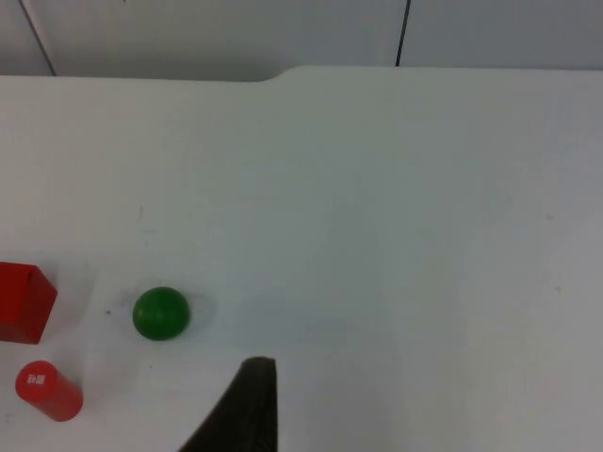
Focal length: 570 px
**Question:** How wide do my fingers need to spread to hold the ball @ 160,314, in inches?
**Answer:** About 2 in.

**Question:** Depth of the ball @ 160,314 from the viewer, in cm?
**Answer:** About 46 cm.

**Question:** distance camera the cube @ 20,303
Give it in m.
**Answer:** About 0.45 m.

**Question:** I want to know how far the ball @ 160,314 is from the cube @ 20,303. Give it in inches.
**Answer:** About 4 in.

